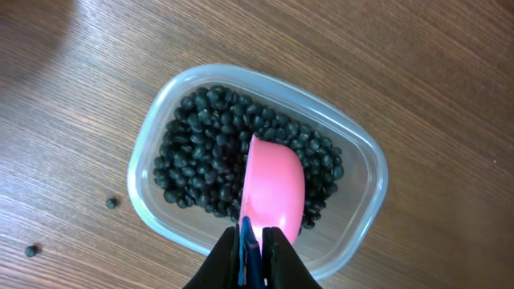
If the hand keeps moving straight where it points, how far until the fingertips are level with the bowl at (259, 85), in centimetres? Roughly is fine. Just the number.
8

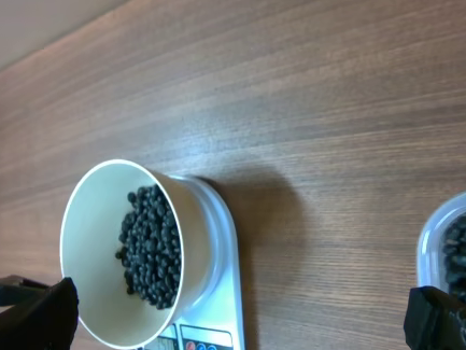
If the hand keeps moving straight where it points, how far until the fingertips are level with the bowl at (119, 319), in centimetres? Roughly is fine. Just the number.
18

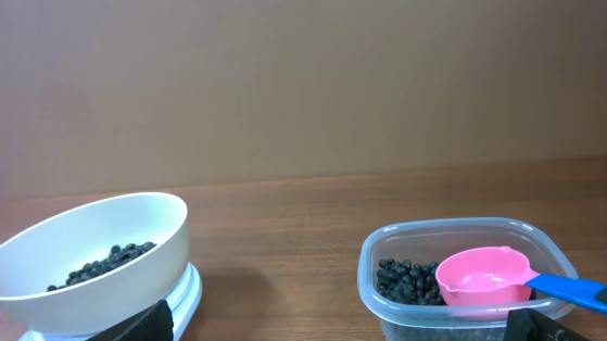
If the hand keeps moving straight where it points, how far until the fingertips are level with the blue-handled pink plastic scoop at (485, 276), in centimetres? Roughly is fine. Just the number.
17

